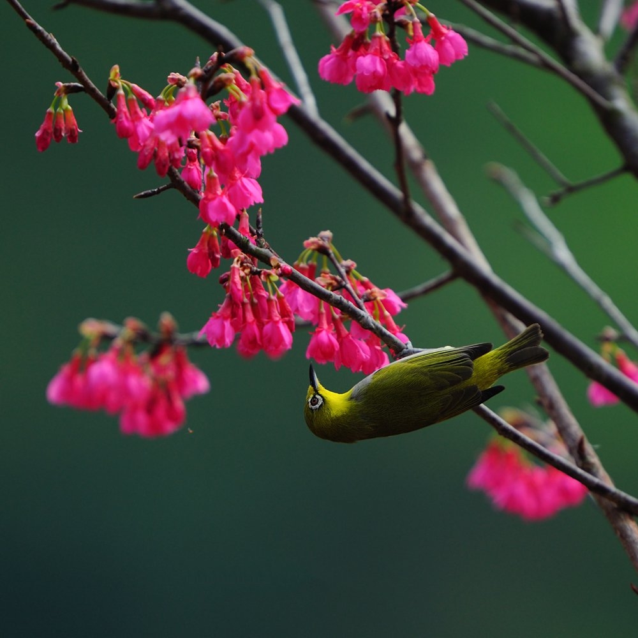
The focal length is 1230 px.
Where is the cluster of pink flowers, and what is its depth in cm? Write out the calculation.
Location: (294, 302)
Edges: (192, 261), (407, 338)
Size in pixels = √((407 - 192)² + (338 - 261)²) = 228 px
Real size ≈ 8.4 cm
Distance from the camera = focal length × real size / size in pixels = 1230 × 8.4 / 228 = 45.3 cm
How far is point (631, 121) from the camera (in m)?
0.550
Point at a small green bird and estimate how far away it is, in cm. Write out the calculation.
Location: (418, 388)
Edges: (309, 425), (545, 350)
Size in pixels = √((545 - 309)² + (425 - 350)²) = 248 px
Real size ≈ 10.1 cm
Distance from the camera = focal length × real size / size in pixels = 1230 × 10.1 / 248 = 50.1 cm
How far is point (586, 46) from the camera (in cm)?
57.9
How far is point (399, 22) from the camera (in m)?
0.468
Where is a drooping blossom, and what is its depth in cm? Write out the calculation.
Location: (131, 384)
Edges: (51, 379), (207, 390)
Size in pixels = √((207 - 51)² + (390 - 379)²) = 156 px
Real size ≈ 8.4 cm
Distance from the camera = focal length × real size / size in pixels = 1230 × 8.4 / 156 = 66.2 cm
